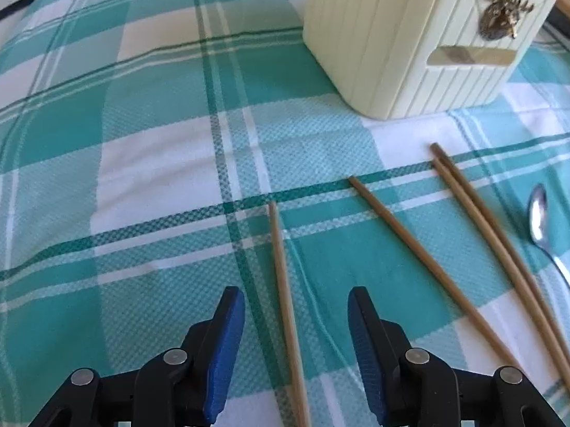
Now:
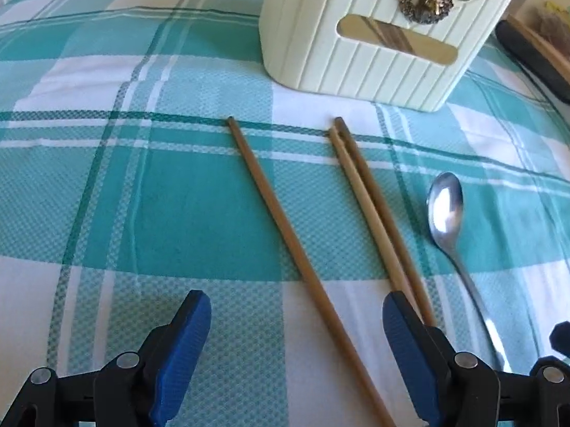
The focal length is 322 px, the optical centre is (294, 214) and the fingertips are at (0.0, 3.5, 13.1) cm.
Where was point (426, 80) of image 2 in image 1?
[490, 81]
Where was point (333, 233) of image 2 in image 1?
[472, 265]
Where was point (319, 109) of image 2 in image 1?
[415, 137]
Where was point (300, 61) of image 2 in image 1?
[391, 95]
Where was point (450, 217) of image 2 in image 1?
[541, 219]
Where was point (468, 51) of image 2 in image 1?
[524, 49]
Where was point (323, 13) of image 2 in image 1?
[417, 48]
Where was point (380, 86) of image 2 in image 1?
[454, 97]
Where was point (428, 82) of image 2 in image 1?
[491, 82]
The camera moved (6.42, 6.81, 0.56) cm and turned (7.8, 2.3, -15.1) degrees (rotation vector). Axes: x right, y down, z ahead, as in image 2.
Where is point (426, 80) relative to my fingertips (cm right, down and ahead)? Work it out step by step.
In image 1: (490, 81)
Lens distortion: significant, but it mostly cancels in the depth
Corrected for the turn = (490, 81) rotated by (-7.8, -2.3, 15.1) degrees = (487, 182)
Shift in y = 182 - 80 = 102 px
Pixels from centre = 182 - 214 = -32 px
Depth = (focal length · move down - pixels from centre · move ahead) / shift = (322 · 6.81 - (-32) · 0.56) / 102 = (2192.82 - (-17.92)) / 102 = 2210.74 / 102 = 21.7 cm
Right of the camera ≈ 10.2 cm
Down from the camera ≈ -10.3 cm
Offset = (right, down, depth) - fingertips = (10.2, -10.3, 21.7) - (0.0, 3.5, 13.1) = (10.2, -13.8, 8.6) cm
Is that point where the fingertips would close? no
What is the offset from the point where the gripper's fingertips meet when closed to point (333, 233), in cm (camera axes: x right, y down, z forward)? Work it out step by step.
In image 1: (472, 265)
Lens distortion: too large to triangulate
Depth by eye ≈ 15.7 cm
Right of the camera = (x - centre x) · depth / focal length = (333 - 294) · 15.7 / 322 = 1.9 cm
Down from the camera = (y - centre y) · depth / focal length = (233 - 214) · 15.7 / 322 = 0.9 cm
Offset = (right, down, depth) - fingertips = (1.9, 0.9, 15.7) - (0.0, 3.5, 13.1) = (1.9, -2.6, 2.6) cm
Is that point where the fingertips would close? no
